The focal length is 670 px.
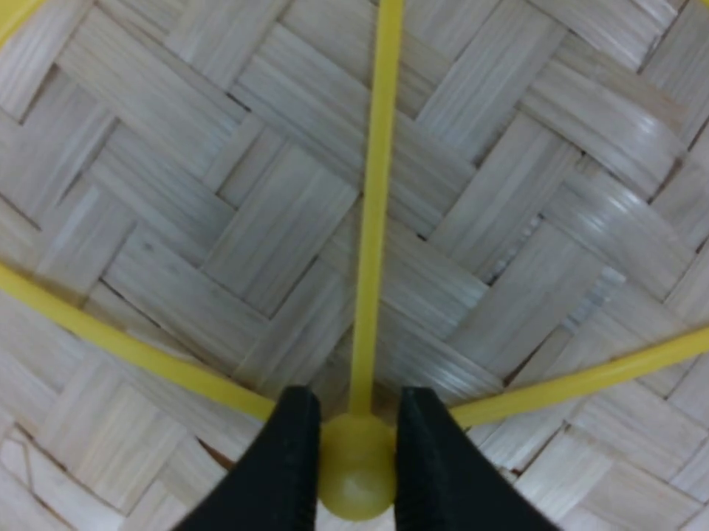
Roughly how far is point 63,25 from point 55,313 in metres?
0.055

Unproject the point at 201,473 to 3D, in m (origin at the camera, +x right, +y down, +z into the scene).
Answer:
(-0.030, 0.041, 0.131)

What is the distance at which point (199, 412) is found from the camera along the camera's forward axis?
13.1 centimetres

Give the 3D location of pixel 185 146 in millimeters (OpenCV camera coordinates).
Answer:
(-32, -22, 125)

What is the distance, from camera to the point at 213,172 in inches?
4.93

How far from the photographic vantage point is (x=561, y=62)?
0.379 feet

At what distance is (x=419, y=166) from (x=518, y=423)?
0.171 feet

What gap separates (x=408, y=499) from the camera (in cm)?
10.2

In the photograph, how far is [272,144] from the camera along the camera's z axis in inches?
4.89

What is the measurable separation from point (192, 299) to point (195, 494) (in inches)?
1.53

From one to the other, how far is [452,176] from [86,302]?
7.5 centimetres

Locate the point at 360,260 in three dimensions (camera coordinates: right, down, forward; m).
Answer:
(0.001, -0.001, 0.124)

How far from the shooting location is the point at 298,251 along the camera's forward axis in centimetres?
12.6

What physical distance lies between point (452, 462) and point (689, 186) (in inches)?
2.71

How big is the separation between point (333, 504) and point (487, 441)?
0.033 m

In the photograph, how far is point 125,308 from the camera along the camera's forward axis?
0.131 metres

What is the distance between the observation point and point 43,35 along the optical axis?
12.6cm

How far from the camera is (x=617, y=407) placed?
0.128 meters
